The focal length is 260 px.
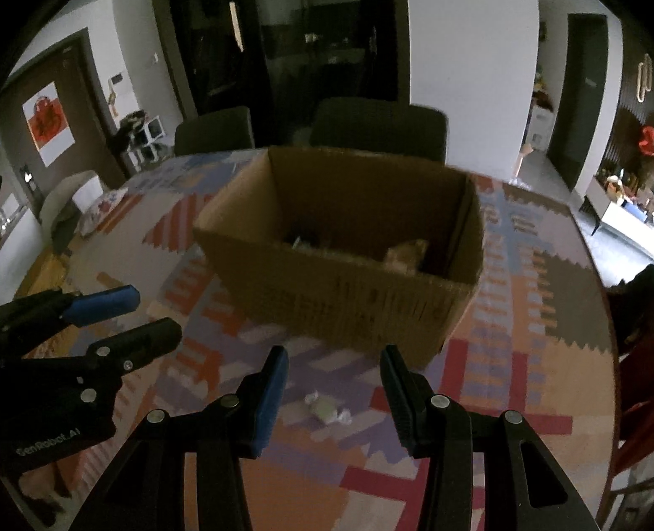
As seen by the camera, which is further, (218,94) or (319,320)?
(218,94)

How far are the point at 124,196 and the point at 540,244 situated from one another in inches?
45.51

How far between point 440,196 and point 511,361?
20.7 cm

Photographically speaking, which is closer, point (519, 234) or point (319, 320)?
point (319, 320)

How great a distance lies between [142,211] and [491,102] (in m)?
1.438

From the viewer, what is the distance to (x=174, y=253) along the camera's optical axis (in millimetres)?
420

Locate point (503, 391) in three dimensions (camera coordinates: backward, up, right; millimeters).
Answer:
(-209, -135, 193)

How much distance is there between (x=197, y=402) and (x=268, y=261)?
20.1cm

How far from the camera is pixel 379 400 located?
9.08 inches

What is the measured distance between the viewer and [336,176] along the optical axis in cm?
27.9

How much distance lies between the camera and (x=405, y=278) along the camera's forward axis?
144 millimetres

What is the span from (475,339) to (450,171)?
0.189 metres

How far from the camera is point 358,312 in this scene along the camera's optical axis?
7.63 inches

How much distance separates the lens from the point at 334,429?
216 millimetres

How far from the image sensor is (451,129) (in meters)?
1.058

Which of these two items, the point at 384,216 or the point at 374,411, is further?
the point at 384,216

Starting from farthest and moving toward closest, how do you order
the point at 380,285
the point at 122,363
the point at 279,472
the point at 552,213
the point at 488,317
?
1. the point at 552,213
2. the point at 488,317
3. the point at 279,472
4. the point at 380,285
5. the point at 122,363

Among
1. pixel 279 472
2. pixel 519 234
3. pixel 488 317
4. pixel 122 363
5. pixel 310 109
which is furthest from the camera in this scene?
pixel 310 109

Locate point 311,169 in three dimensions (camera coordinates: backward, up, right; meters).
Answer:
(-0.284, 0.111, -0.018)

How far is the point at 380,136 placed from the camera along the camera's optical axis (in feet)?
1.934

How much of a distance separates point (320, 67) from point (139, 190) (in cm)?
111.0

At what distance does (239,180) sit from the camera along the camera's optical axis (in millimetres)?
253

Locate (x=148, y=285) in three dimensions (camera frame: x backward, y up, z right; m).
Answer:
(-0.375, -0.030, -0.313)
